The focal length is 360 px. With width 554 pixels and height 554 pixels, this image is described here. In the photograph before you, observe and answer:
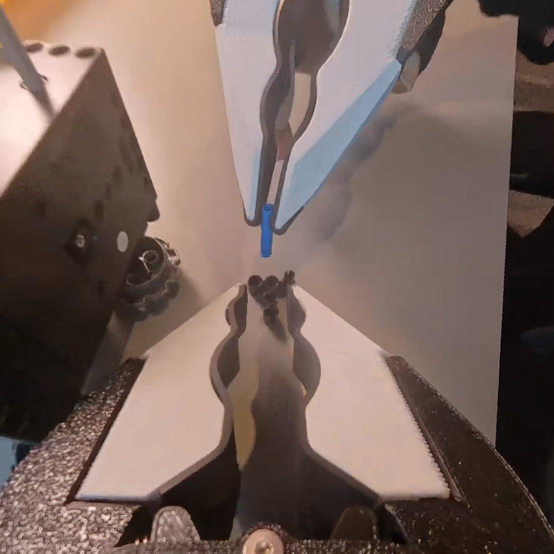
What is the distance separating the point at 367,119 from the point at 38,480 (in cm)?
13.6

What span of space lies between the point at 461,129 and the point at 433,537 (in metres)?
0.26

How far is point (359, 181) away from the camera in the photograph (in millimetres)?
224

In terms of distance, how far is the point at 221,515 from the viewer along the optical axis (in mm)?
129

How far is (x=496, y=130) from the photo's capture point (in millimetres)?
253

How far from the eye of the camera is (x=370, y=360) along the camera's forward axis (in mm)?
93

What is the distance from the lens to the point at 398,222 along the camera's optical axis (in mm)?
210

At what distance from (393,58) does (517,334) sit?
13.9 cm

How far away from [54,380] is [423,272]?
0.572 feet

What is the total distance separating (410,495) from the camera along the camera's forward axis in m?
0.06

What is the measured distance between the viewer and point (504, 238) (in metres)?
0.21

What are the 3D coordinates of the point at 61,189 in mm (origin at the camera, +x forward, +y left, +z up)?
(99, 57, 22)

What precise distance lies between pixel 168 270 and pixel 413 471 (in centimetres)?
13.6

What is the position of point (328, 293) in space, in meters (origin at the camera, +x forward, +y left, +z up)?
(0.185, -0.026, -0.010)

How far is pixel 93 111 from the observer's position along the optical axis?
11.1 cm

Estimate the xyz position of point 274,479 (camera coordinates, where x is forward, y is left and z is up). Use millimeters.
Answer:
(138, 1, -85)

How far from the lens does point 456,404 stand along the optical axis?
0.16 metres
